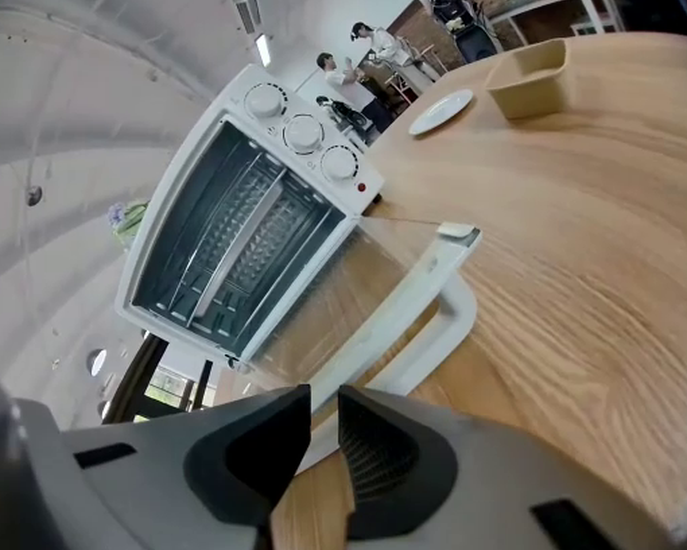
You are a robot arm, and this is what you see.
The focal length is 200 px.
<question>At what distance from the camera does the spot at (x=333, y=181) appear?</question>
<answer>Approx. 10.8 in</answer>
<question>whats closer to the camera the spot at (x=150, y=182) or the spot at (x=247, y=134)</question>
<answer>The spot at (x=247, y=134)</answer>
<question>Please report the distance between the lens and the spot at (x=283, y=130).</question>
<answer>Approx. 9.1 in</answer>
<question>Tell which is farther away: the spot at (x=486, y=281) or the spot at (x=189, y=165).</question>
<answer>The spot at (x=189, y=165)</answer>
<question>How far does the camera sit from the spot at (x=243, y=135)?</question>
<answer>Approx. 8.9 in</answer>
